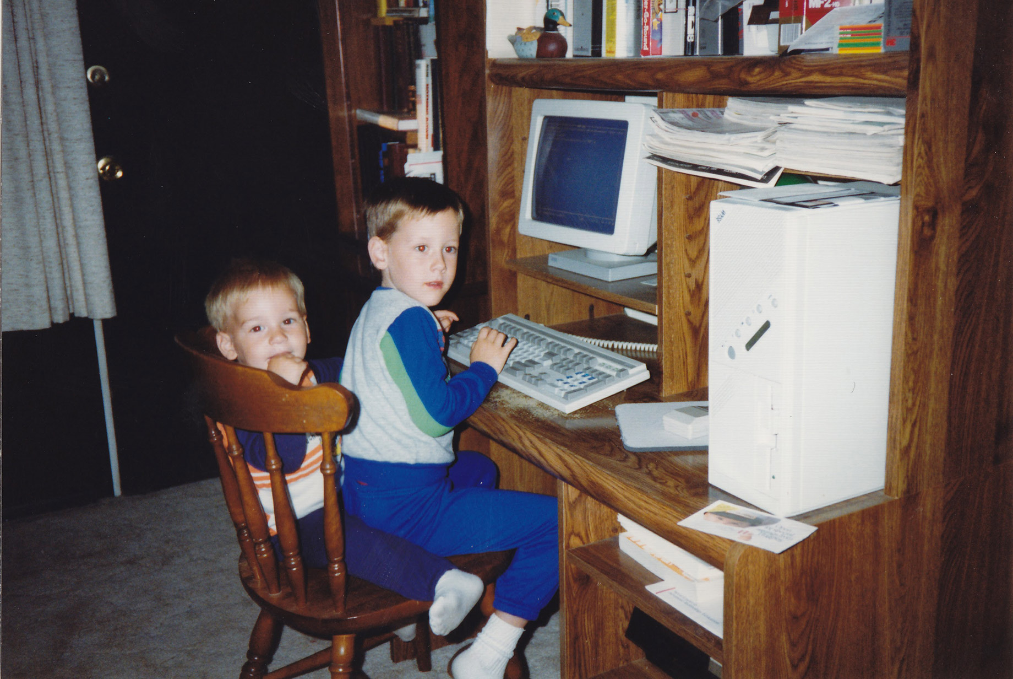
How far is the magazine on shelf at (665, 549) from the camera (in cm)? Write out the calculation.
Endpoints: (617, 519), (721, 577)
Actual size ~ 19.0 cm
Size in pixels = sqrt((721 - 617)**2 + (577 - 519)**2) = 119 px
Focal length ~ 830 px
Depth = focal length * actual size / size in pixels = 830 * 19.0 / 119 = 132.5 cm
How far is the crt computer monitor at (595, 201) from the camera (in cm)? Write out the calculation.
Endpoints: (588, 101), (588, 276)
Actual size ~ 37.1 cm
Size in pixels = 276 - 101 = 175 px
Depth = focal length * actual size / size in pixels = 830 * 37.1 / 175 = 176.0 cm
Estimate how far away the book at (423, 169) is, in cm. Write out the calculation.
Endpoints: (404, 167), (442, 167)
Actual size ~ 10.5 cm
Size in pixels = 442 - 404 = 38 px
Depth = focal length * actual size / size in pixels = 830 * 10.5 / 38 = 229.3 cm
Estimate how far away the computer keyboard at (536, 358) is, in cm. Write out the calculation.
Endpoints: (448, 349), (649, 377)
Actual size ~ 37.9 cm
Size in pixels = sqrt((649 - 448)**2 + (377 - 349)**2) = 203 px
Depth = focal length * actual size / size in pixels = 830 * 37.9 / 203 = 155.0 cm
